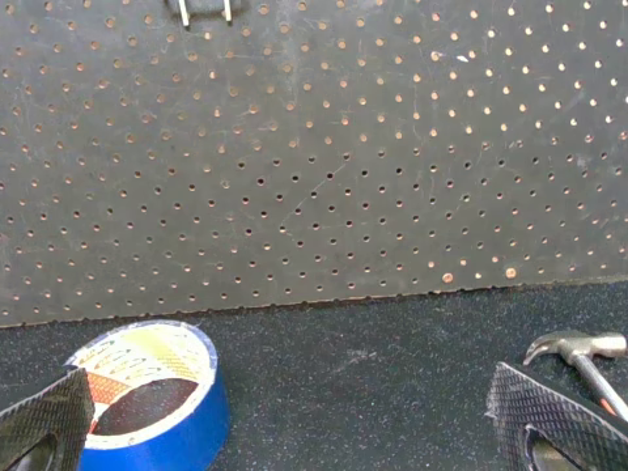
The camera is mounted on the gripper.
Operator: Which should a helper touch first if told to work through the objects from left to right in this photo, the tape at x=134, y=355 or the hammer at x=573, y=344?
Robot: the tape
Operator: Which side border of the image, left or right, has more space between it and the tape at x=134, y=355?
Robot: right
